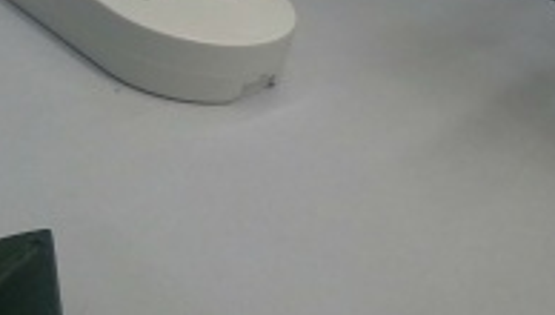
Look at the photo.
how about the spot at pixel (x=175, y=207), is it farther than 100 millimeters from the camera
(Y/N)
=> Y.
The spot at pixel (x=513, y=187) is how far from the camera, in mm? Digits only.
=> 291
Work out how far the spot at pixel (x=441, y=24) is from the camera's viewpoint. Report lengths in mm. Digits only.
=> 431
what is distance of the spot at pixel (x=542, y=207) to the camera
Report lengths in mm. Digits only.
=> 282
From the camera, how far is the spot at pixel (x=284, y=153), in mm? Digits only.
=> 265
